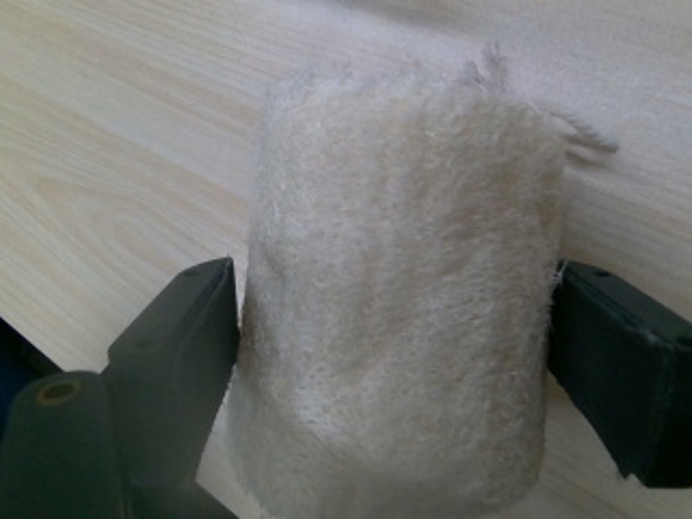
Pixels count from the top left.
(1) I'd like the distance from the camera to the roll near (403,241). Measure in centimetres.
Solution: The camera is 6.7 cm from the roll near (403,241).
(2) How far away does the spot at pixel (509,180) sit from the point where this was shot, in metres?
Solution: Somewhere near 0.068 m.
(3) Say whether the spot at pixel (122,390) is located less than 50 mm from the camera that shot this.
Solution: No
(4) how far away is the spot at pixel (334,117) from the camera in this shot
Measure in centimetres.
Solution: That's 6.7 cm.
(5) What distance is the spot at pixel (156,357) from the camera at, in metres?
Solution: Around 0.066 m.
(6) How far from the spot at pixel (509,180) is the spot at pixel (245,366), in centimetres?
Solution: approx 5.2 cm
